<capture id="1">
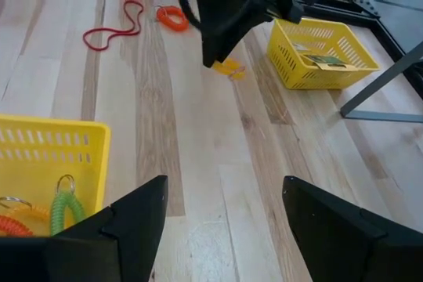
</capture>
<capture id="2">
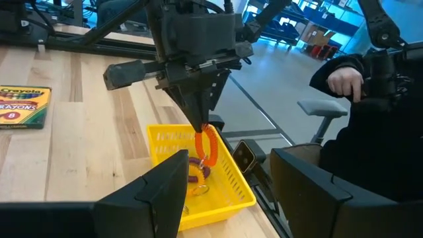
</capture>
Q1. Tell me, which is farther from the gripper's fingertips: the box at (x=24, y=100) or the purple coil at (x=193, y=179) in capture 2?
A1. the box

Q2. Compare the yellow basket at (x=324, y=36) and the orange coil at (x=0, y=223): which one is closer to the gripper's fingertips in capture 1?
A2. the orange coil

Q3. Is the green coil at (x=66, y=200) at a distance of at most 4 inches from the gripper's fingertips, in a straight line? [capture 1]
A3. no

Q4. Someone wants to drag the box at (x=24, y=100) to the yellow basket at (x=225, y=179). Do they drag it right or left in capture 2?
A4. right

